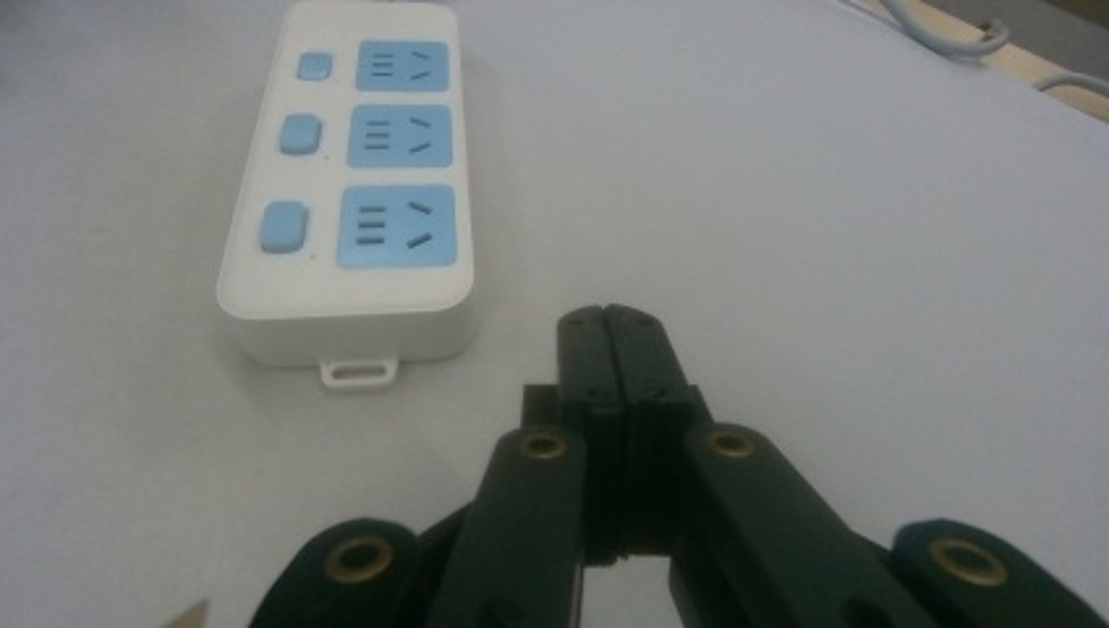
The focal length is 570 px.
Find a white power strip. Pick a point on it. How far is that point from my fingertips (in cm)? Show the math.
Where the fingertips would meet: at (598, 357), depth ≈ 11.2 cm
White power strip: at (343, 291), depth ≈ 15.8 cm
Ahead = object depth − fingertip depth = 15.8 − 11.2 = 4.6 cm
Right of the fingertips ≈ -6.7 cm
Down from the fingertips ≈ -1.5 cm
Straight-line distance = √(ahead² + right² + down²) = √(4.6² + (-6.7)² + (-1.5)²) = 8.3 cm
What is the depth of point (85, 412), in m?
0.159
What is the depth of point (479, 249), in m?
0.208
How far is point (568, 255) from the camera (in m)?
0.212
